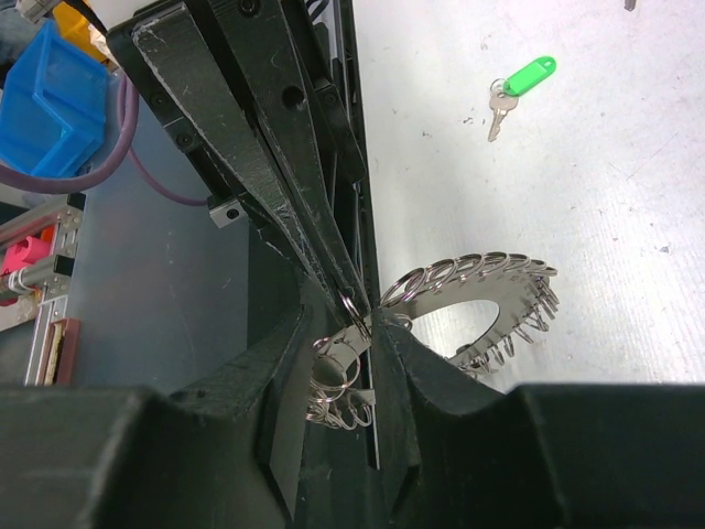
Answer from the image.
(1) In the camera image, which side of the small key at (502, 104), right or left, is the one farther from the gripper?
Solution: Right
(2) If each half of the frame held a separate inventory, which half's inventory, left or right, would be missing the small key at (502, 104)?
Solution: Left
